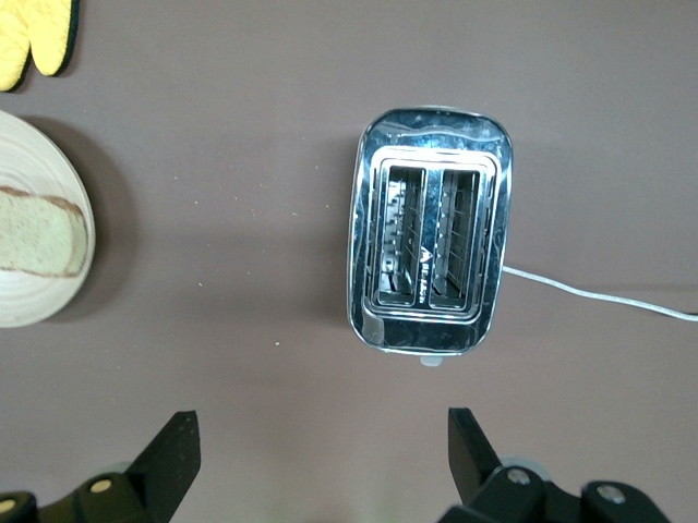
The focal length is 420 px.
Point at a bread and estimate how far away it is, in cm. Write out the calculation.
Position in the image: (41, 228)
Endpoints: (43, 196), (43, 276)
Size in pixels = 276 - 196 = 80 px
True size ≈ 11.7 cm
Distance from the camera = focal length * true size / size in pixels = 420 * 11.7 / 80 = 61.4 cm
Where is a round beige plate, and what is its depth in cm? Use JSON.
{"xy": [35, 168], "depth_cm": 57.6}
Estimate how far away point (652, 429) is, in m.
0.64
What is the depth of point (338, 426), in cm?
65.9
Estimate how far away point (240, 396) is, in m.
0.66
